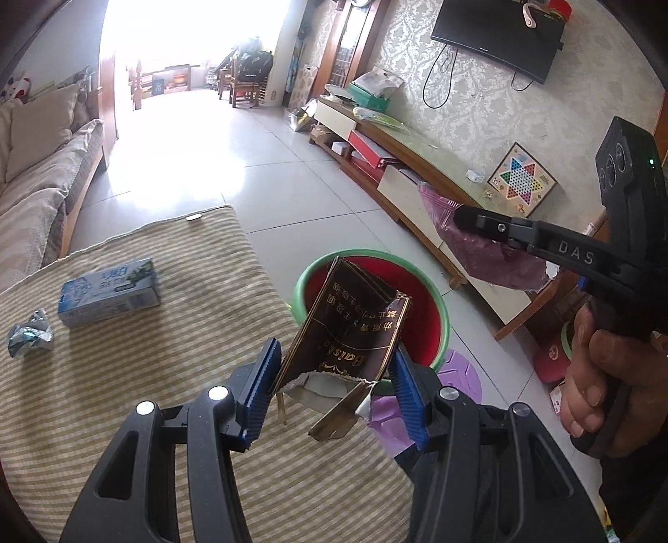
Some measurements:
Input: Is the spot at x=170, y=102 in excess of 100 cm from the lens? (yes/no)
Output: yes
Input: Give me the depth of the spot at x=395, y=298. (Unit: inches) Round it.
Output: 5 in
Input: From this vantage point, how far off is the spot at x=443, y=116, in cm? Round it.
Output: 121 cm
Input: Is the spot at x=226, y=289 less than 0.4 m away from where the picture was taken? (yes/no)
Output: yes
